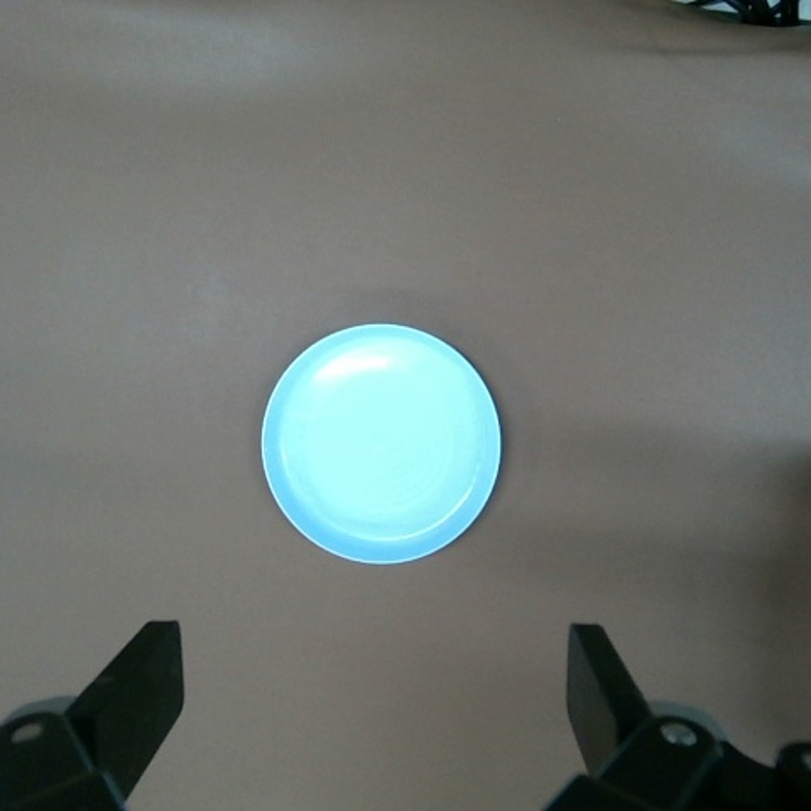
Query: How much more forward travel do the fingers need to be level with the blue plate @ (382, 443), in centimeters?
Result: Approx. 35.7cm.
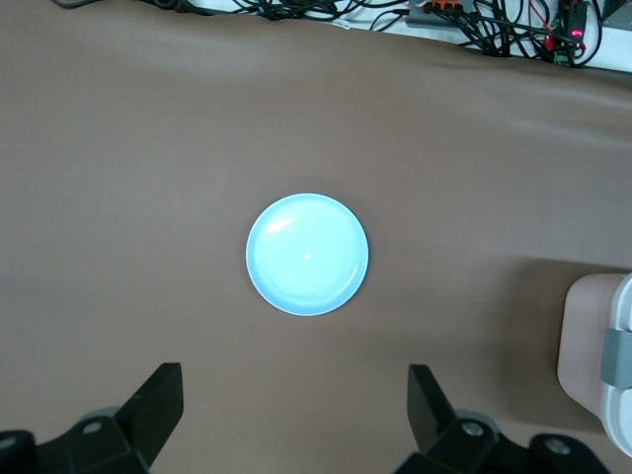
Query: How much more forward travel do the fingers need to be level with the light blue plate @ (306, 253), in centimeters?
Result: Approx. 43.4cm.
